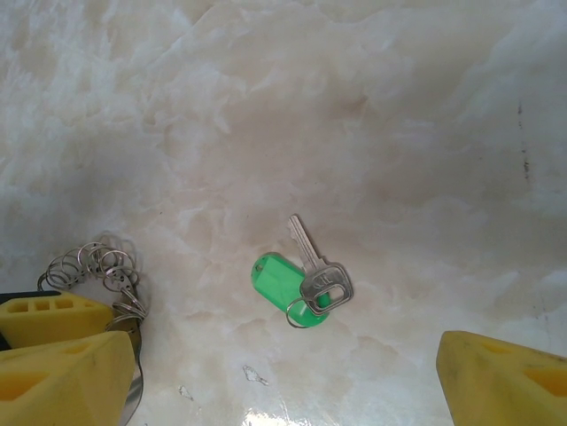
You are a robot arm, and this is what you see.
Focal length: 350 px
Question: How do the key seen at <306, 280> and the spot at pixel <543, 229> compare, which is closer to the camera?
Answer: spot at pixel <543, 229>

Question: Which is nearest the camera out of the spot at pixel <123, 177> and the spot at pixel <244, 122>?
Answer: spot at pixel <244, 122>

Question: For this image, determine the depth of the spot at pixel <35, 97>. Measure in centimeters. Leave out the unit.
Answer: 33.9

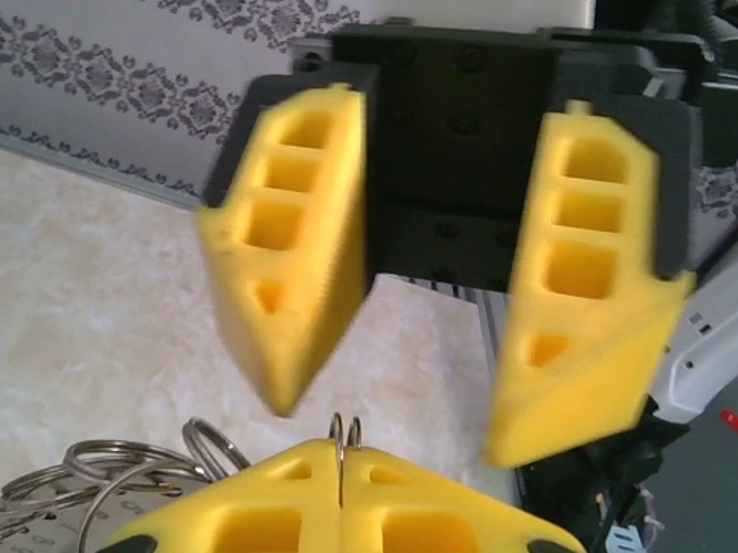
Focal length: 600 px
Question: How do the spot at pixel <660, 69> and the spot at pixel <622, 323> compare, which is closer to the camera?
Answer: spot at pixel <622, 323>

Question: Which is nearest the camera out of the spot at pixel <430, 267> and the spot at pixel <288, 386>?
Answer: spot at pixel <288, 386>

Question: For this image, determine the depth of the spot at pixel <668, 239>. Measure in centimeters. Leave out the unit.
Answer: 9.7

